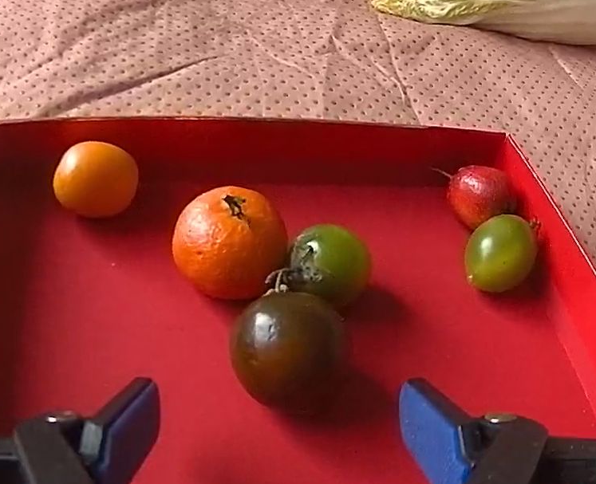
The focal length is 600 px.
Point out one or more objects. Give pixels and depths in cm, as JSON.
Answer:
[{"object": "pink bedspread", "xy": [192, 18], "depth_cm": 33.5}, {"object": "green oval tomato", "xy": [499, 254], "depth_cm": 22.8}, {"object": "dark tomato", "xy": [288, 349], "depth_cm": 17.1}, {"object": "red tray", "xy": [15, 330], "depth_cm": 18.7}]

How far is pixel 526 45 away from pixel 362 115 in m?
0.176

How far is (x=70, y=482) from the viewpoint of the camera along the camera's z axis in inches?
2.93

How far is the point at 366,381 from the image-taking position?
0.664ft

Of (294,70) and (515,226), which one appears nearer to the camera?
(515,226)

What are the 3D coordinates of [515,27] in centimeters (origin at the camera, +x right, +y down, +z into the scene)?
(15.7, -15.4, 38.9)

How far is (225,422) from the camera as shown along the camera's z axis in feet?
0.600

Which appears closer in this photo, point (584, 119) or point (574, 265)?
point (574, 265)

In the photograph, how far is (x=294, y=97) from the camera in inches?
11.91

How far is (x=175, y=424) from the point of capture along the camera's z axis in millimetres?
179

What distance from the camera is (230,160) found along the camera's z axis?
25.0cm

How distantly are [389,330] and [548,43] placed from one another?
0.302 m

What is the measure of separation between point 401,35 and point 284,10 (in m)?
0.076

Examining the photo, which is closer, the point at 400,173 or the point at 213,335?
the point at 213,335

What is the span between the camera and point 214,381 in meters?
0.192

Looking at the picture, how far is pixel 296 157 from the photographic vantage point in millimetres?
257

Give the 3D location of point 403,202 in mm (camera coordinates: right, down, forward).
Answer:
(47, -18, 262)
